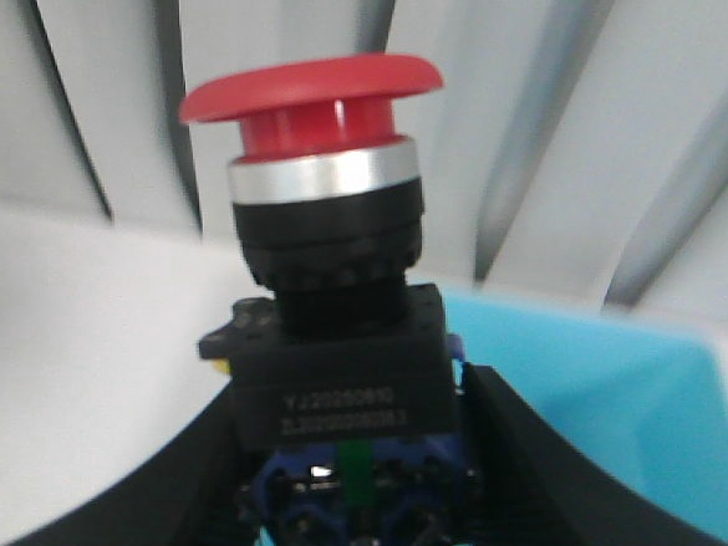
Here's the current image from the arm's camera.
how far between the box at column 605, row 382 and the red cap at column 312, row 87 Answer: ~0.387 m
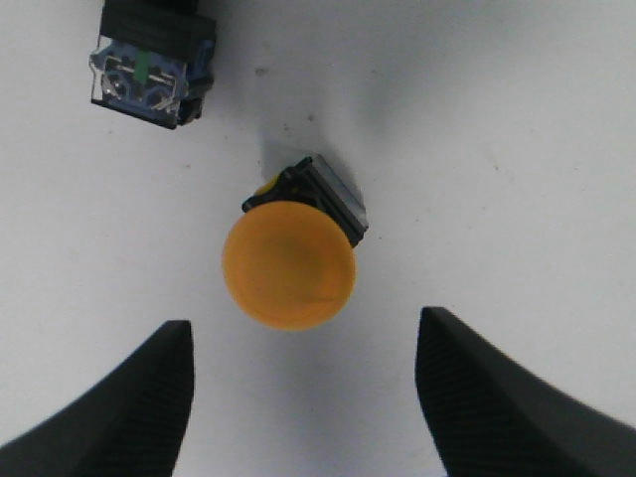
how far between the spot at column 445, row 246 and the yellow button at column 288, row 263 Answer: ~0.096 m
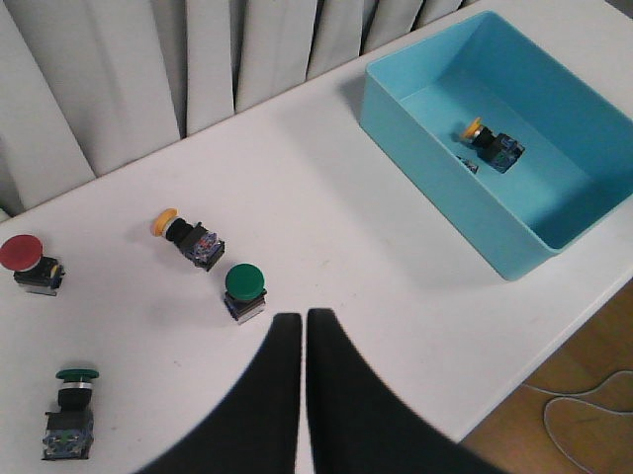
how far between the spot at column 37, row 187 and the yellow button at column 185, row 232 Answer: ~0.175 m
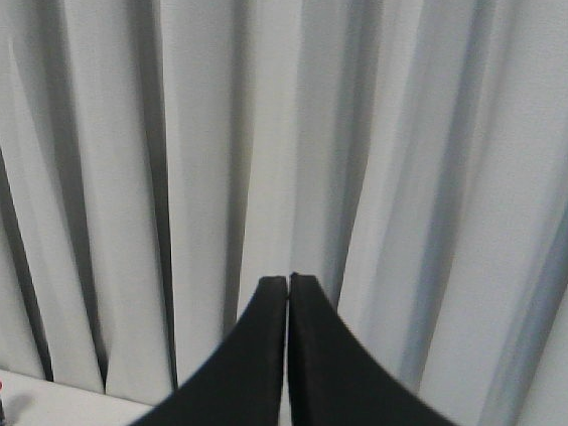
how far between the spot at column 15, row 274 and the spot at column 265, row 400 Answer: ~0.771 m
